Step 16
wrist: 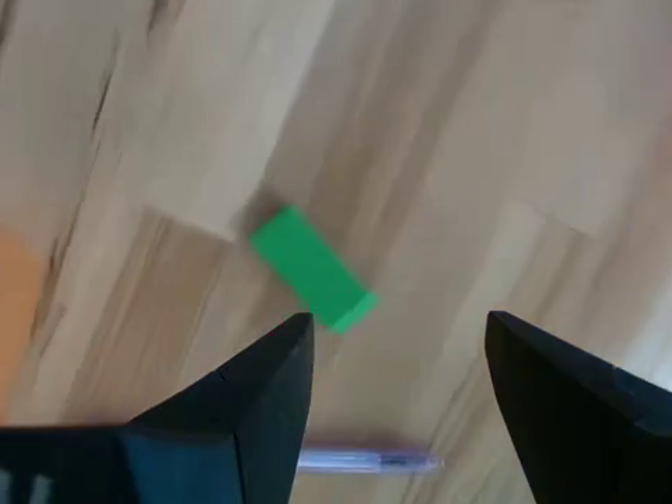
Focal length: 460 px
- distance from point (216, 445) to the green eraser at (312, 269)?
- approximately 4.5 in
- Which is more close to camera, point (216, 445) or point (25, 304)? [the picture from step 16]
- point (216, 445)
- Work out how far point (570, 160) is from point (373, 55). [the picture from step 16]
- approximately 3.4 in
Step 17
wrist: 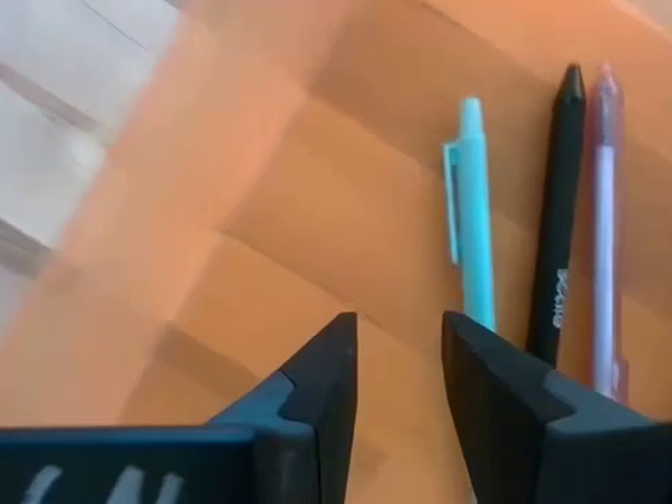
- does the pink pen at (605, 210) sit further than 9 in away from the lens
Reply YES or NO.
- NO
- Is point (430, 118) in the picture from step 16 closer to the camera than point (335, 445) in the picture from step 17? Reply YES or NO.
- NO
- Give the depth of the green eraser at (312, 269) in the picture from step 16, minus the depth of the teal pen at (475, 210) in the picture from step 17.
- 1.0 in
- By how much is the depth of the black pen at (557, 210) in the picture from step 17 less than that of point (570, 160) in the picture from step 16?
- 1.3 in
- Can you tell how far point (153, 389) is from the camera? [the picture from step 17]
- approximately 6.0 in
